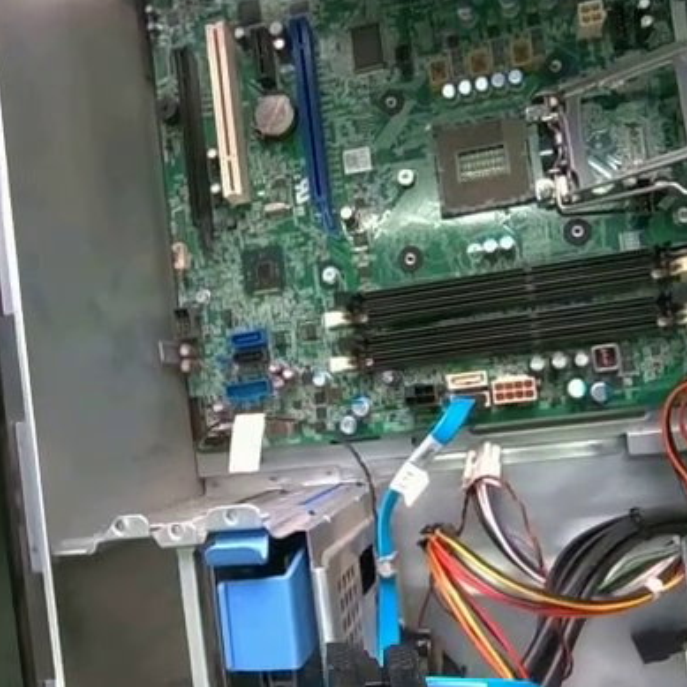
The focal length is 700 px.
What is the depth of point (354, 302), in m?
0.315
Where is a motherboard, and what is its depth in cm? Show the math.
Location: (387, 255)
Endpoints: (170, 213), (637, 179)
Size in pixels = √((637 - 170)² + (213 - 179)²) = 468 px
Actual size ≈ 22.1 cm
Depth = focal length · actual size / size in pixels = 700 · 22.1 / 468 = 33.1 cm
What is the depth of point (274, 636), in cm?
19.7
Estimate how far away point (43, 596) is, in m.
0.206
